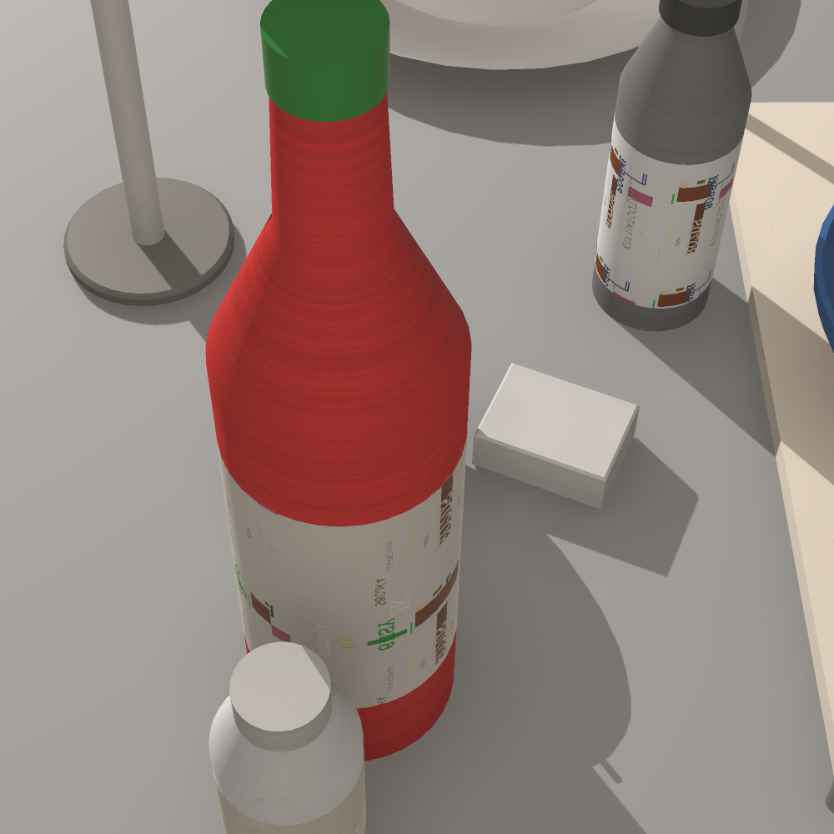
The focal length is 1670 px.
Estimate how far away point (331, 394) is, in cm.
44.5
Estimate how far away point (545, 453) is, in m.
0.659
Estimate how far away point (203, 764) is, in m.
0.598
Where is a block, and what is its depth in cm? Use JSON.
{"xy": [555, 435], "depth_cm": 66.5}
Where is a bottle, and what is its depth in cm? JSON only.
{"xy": [343, 390], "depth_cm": 44.4}
